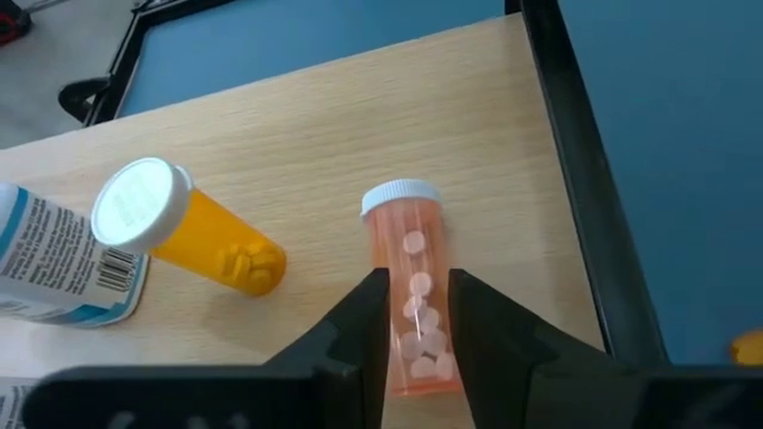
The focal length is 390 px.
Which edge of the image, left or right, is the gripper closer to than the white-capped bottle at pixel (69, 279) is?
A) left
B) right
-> B
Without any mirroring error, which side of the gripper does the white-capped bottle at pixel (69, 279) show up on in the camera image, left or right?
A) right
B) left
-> B
